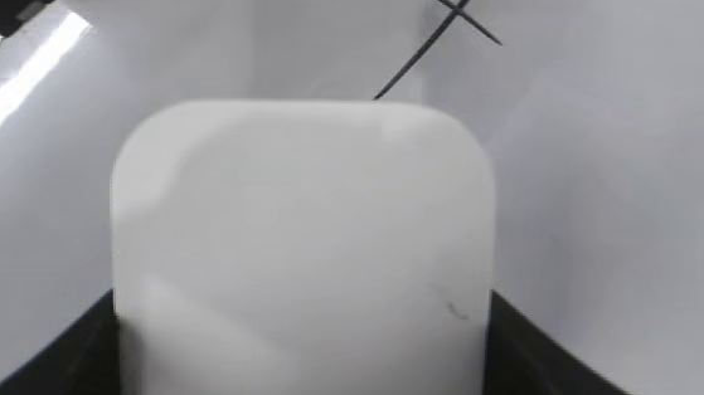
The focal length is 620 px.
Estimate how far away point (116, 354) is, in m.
0.101
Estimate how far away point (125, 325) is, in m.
0.103
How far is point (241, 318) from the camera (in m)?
0.102
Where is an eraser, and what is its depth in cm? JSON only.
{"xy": [301, 268], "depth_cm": 10.1}
